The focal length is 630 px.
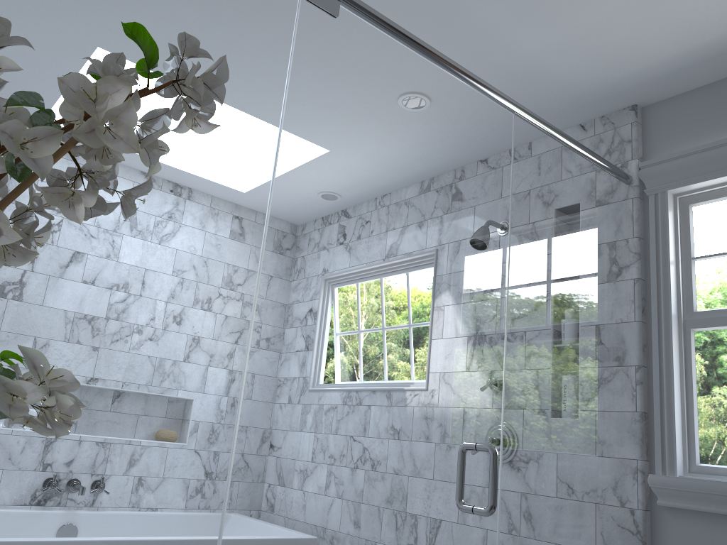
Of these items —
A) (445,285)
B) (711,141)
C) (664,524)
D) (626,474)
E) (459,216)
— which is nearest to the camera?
(664,524)

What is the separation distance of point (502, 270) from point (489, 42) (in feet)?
11.2

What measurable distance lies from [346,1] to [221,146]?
491 centimetres

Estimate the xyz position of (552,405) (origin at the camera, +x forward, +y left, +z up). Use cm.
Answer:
(472, -142, -100)

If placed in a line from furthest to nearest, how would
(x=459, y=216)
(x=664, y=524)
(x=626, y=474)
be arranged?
(x=459, y=216) → (x=626, y=474) → (x=664, y=524)

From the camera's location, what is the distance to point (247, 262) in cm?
605

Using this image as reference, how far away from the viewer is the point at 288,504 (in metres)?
4.78

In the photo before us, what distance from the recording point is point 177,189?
19.9 ft

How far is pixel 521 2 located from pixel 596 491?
355 cm

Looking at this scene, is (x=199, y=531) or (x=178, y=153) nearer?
(x=199, y=531)

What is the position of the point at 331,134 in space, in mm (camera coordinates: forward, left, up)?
(5819, 299, 1276)

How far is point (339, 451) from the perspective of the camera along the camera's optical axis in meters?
4.79

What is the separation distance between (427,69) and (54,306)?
383 centimetres

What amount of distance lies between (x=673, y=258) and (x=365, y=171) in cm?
402

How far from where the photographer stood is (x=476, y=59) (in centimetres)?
234

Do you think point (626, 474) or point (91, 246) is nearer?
point (626, 474)

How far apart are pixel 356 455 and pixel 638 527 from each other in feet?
9.25

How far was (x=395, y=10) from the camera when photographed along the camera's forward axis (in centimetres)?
213

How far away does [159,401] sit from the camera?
5139mm

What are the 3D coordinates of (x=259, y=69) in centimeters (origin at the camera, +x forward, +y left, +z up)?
(553, 91, 179)

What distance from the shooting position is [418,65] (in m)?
5.76

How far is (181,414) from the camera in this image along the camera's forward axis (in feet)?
16.9

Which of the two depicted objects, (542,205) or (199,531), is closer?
(199,531)
